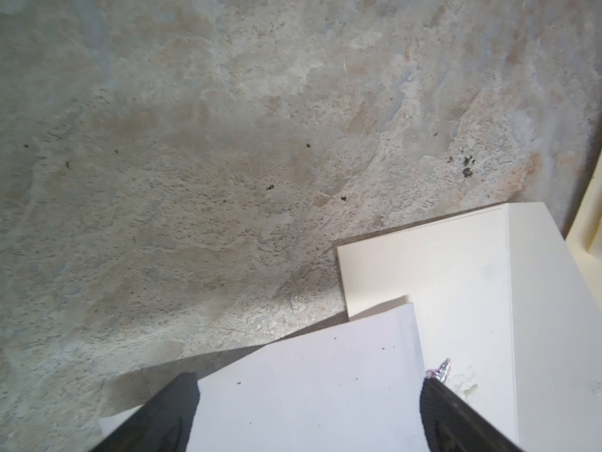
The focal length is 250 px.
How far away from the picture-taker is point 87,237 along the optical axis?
0.122 meters

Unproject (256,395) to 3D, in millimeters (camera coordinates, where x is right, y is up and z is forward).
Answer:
(-25, -89, 138)

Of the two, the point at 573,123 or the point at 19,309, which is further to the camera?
the point at 573,123

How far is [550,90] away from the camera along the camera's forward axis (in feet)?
0.483

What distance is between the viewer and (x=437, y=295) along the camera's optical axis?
0.148m

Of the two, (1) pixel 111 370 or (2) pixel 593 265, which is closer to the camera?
(1) pixel 111 370

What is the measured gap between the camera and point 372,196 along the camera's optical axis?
139 mm

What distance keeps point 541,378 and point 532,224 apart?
0.105 metres

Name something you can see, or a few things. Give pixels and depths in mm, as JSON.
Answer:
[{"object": "envelope", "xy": [468, 293], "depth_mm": 150}, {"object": "small purple sticker", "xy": [443, 369], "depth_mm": 153}]

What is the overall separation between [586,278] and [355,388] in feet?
0.566

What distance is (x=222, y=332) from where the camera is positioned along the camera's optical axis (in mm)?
134

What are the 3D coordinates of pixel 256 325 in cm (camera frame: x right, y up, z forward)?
(-2.4, -5.1, 13.6)

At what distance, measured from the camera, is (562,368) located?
0.169 metres

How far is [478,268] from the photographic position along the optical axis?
0.492 feet

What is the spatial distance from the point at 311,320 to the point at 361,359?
0.118 feet

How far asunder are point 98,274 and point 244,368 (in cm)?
8.5

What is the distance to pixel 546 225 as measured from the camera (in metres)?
0.155
